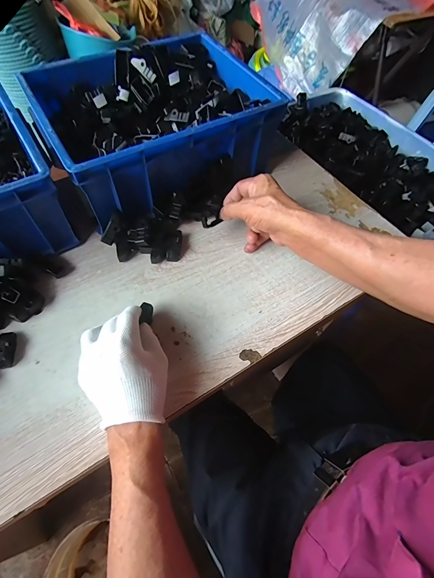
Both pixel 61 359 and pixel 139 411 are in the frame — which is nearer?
pixel 139 411

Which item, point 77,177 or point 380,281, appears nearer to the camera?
point 380,281

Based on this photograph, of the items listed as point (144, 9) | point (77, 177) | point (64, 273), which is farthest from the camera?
point (144, 9)

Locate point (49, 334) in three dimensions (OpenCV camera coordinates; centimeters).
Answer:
(-22.1, 6.1, 37.9)

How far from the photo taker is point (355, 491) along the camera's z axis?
269mm

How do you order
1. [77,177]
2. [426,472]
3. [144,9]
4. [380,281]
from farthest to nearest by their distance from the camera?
[144,9]
[77,177]
[380,281]
[426,472]

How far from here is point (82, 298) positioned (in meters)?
0.411

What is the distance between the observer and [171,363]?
0.369 meters

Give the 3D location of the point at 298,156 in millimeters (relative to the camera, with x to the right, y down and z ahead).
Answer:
(158, -254, 596)

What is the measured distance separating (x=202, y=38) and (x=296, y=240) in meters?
0.441

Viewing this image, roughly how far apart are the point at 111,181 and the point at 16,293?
191mm

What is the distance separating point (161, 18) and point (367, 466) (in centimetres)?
217.7

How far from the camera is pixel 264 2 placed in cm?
146.4

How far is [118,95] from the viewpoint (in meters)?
0.515

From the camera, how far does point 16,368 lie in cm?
35.2

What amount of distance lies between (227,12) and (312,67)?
1.292m

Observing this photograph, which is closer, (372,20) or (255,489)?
(255,489)

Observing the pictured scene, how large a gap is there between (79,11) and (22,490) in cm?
156.5

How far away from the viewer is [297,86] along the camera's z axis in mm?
1311

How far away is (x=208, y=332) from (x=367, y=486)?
23.8 centimetres

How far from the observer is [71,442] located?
1.026ft

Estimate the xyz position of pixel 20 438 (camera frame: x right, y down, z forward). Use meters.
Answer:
(-0.219, 0.167, 0.310)

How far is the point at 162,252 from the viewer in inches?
17.87
